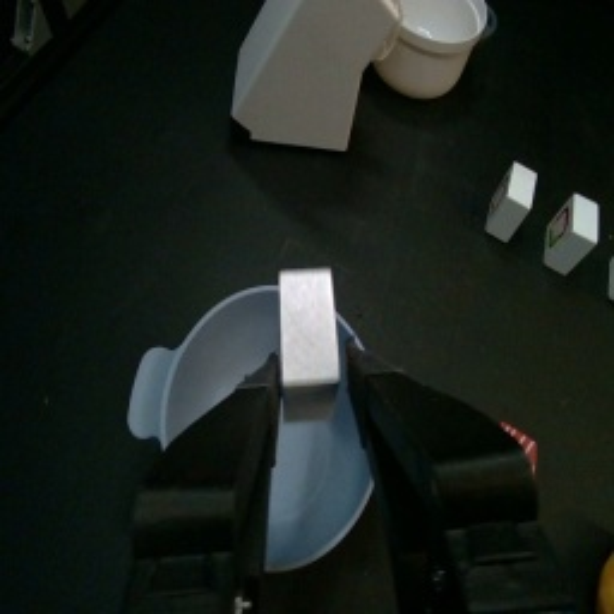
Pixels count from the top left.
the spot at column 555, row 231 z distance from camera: 34.3 cm.
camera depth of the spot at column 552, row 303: 33.0 cm.
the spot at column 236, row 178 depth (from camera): 34.0 cm.
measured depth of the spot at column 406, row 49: 37.9 cm.
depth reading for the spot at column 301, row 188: 34.5 cm.
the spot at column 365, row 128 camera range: 38.4 cm.
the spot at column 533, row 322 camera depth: 32.1 cm.
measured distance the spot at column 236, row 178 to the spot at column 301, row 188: 5.9 cm.
